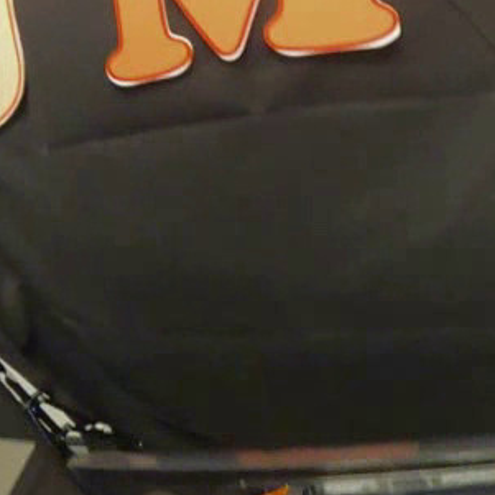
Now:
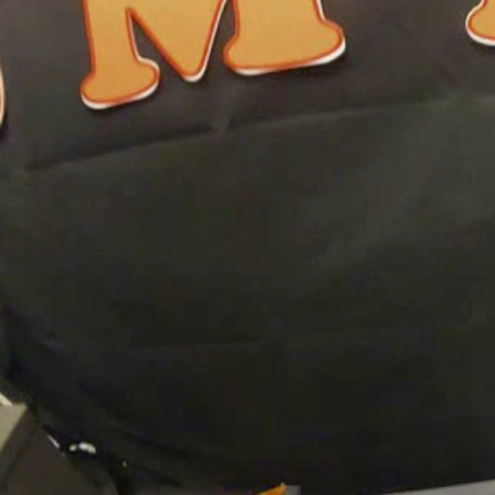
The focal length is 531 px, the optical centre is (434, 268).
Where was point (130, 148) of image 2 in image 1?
[160, 129]
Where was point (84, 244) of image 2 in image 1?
[108, 228]
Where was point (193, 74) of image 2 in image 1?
[229, 53]
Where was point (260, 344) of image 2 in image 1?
[290, 339]
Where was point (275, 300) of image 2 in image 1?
[309, 295]
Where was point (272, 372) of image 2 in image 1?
[300, 368]
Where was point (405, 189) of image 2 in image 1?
[456, 188]
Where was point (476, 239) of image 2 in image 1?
out of view
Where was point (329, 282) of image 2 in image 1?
[368, 280]
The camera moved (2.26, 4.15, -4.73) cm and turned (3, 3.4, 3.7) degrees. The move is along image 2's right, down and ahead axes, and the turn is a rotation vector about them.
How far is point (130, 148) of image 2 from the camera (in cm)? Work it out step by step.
In image 1: (160, 129)
Lens distortion: too large to triangulate
Estimated depth ≈ 63.8 cm
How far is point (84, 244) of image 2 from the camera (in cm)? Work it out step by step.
In image 1: (108, 228)
Lens distortion: too large to triangulate
Estimated depth ≈ 69.2 cm
